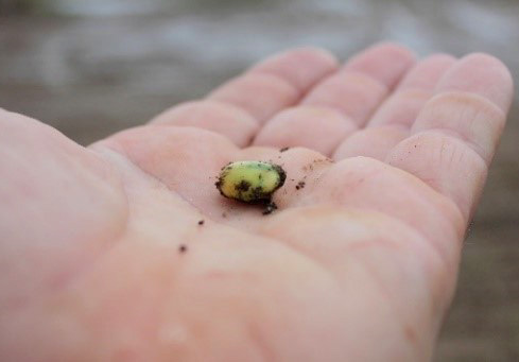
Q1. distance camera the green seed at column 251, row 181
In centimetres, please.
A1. approximately 19 centimetres

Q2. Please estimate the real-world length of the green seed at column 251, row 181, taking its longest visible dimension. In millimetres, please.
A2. approximately 14 millimetres

